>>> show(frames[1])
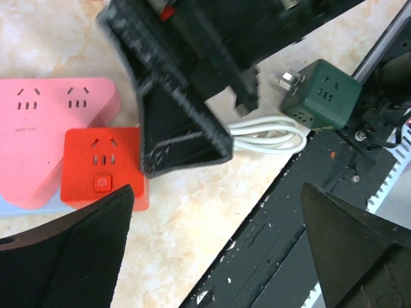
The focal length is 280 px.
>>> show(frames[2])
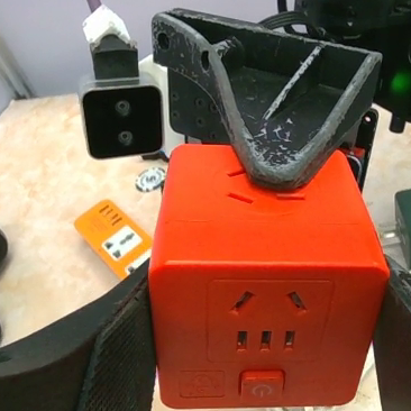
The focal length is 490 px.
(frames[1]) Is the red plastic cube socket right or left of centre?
left
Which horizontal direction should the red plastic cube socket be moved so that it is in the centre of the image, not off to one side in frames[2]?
left
